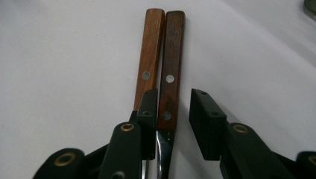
Is the neighbour at pixel (149,56) farther from the camera than the spot at pixel (94,39)?
no

Is distance camera to the darker-handled utensil at pixel (171,66) smaller than 0.08 metres?
no

Give me the range from the camera to the spot at pixel (210,78).
0.123 metres

I'd like the distance from the camera to the spot at pixel (215,116).
0.068 metres

Using depth, how far is the neighbour at pixel (149,56) from the darker-handled utensil at pixel (171,66)?
0.019 metres

Out of the spot at pixel (271,122) and the spot at pixel (24,116), which one is the farther away?
the spot at pixel (24,116)

How far back from the lens is the spot at pixel (133,81)?
0.130 metres

Along the viewing direction, how far away is the spot at pixel (31,142)?
0.126 metres

